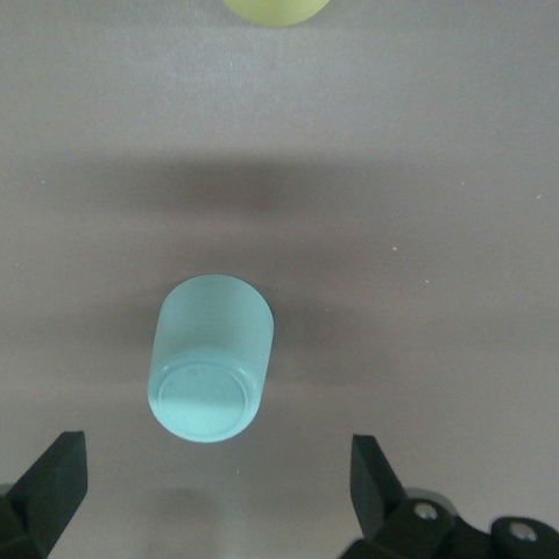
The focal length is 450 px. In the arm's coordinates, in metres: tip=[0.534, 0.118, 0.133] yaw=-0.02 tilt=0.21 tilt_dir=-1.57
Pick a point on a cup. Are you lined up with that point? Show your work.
Cup: pixel (206, 360)
Where the gripper would land: (229, 367)
Error right in the picture ≈ -0.010 m
Error up in the picture ≈ 0.004 m
Picture right, in the arm's axes = (cos(yaw), sin(yaw)) = (cos(-0.02), sin(-0.02)) = (1.000, -0.020)
Picture up, in the arm's axes = (-sin(yaw), cos(yaw)) = (0.020, 1.000)
Move = error right × picture right + error up × picture up = -0.010 × (1.000, -0.020) + 0.004 × (0.020, 1.000) = (-0.010, 0.004) m
Target = tip + move = (0.534, 0.118) + (-0.010, 0.004) = (0.524, 0.122) m
Length of the move = √((-0.010)² + 0.004²) = 0.011 m
Lined up (within 0.02 m)? 0.011 < 0.02, so yes
